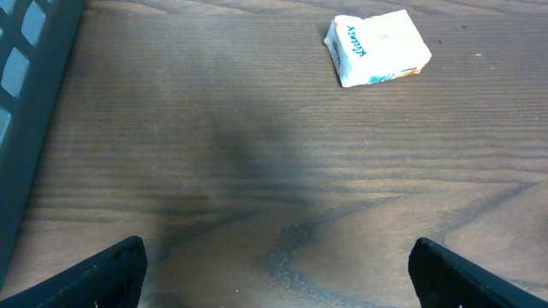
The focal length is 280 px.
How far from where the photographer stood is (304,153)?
0.20m

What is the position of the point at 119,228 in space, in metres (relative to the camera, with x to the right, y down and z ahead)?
(-0.094, 0.045, 0.166)

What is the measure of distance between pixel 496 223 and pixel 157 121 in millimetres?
253

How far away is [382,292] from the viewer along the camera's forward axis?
17.2 centimetres

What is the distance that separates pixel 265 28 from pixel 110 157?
0.530 ft

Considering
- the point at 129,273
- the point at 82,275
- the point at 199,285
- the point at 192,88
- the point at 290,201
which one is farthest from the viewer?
the point at 192,88

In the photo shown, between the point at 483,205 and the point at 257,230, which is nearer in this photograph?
the point at 257,230

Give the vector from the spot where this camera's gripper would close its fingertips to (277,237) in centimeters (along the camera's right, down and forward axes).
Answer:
(0.2, 1.9, 8.1)

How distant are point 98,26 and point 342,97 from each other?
0.671 ft

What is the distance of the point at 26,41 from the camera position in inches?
6.11

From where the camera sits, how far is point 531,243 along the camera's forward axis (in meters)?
0.20

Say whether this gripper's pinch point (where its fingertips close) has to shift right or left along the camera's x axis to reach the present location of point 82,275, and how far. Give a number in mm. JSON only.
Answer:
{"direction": "left", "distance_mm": 47}

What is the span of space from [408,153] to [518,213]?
9.1 cm

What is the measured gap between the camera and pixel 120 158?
0.598 ft

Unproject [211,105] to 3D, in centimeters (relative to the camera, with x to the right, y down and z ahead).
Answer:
(-4.8, -3.6, 20.6)

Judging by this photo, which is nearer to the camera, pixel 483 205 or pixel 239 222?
pixel 239 222

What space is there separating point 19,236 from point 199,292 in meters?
0.11

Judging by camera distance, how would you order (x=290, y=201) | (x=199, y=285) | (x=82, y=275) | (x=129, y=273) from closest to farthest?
(x=82, y=275), (x=129, y=273), (x=199, y=285), (x=290, y=201)

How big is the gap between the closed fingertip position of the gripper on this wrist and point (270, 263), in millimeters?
82

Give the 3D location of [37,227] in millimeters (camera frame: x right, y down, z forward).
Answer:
(-140, 42, 161)

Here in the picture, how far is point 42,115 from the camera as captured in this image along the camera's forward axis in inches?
6.75

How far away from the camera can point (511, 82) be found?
9.94 inches

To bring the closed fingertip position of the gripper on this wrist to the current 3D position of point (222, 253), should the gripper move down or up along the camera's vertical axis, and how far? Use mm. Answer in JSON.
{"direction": "down", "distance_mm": 26}

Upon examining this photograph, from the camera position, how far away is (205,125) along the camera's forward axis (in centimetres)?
20.0

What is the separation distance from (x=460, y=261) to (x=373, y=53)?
17.4 centimetres

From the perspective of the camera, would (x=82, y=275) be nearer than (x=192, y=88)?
Yes

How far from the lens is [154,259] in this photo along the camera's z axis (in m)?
0.16
